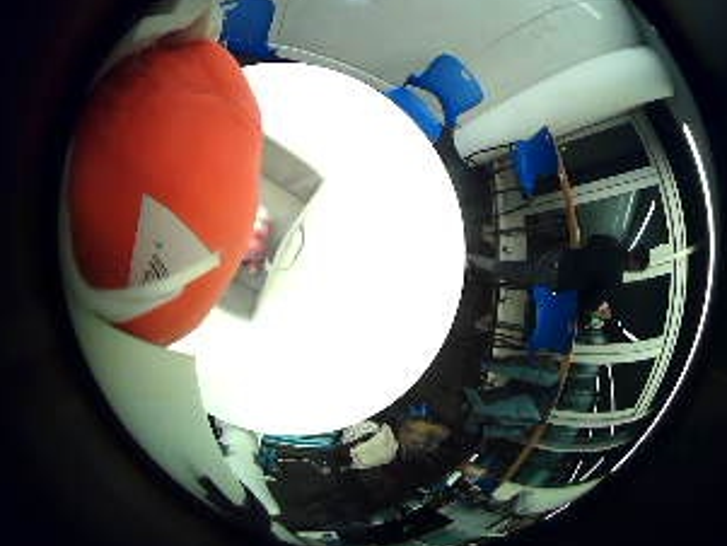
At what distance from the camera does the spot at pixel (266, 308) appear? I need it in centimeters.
Roughly 37.2 cm
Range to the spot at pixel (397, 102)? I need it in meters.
Roughly 0.789 m
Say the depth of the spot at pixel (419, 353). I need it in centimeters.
Roughly 53.6 cm
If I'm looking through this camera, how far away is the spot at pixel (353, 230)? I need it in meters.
Roughly 0.427 m
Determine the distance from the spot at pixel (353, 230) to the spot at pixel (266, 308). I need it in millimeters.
Roughly 264 mm
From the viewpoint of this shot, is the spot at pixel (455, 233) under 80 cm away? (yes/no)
Yes
